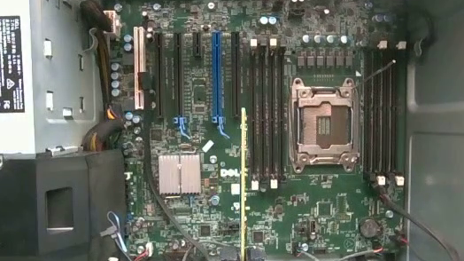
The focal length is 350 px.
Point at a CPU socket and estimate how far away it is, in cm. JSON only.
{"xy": [324, 129], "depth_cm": 38.1}
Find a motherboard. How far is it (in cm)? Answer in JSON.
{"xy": [310, 59], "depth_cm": 37.1}
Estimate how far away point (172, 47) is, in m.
0.377
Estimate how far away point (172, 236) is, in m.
0.387
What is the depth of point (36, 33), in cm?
24.1
